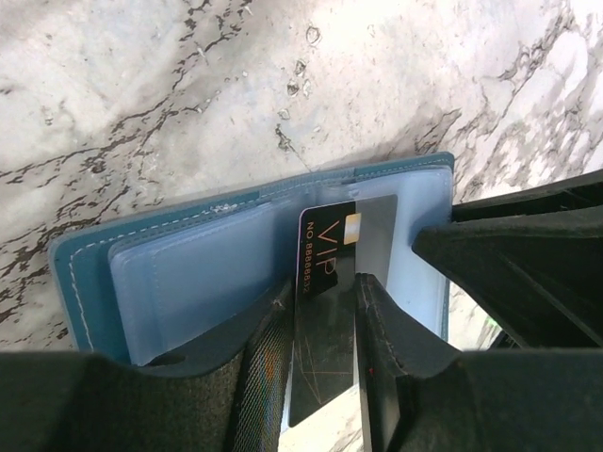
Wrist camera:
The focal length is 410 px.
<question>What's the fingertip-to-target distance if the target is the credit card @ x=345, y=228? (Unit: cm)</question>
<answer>roughly 2.1cm</answer>
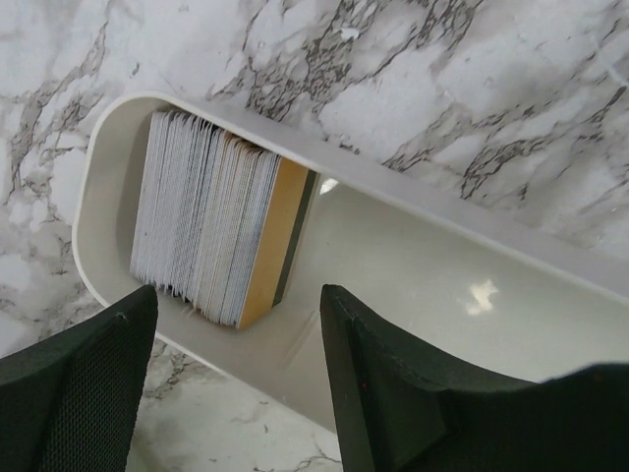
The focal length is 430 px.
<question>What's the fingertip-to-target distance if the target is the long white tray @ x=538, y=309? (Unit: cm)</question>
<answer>roughly 15.5cm</answer>
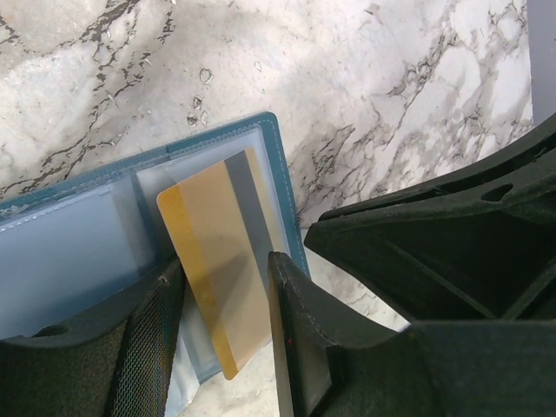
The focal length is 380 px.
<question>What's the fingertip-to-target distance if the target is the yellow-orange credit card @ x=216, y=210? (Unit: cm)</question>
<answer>roughly 2.0cm</answer>
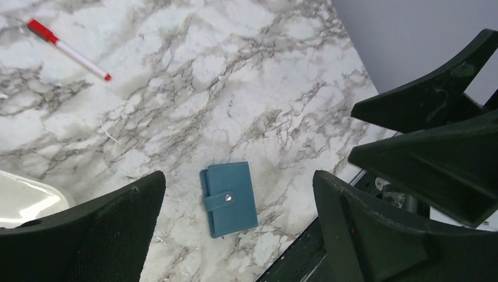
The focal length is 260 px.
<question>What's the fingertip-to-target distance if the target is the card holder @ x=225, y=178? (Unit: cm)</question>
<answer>roughly 24.3cm</answer>
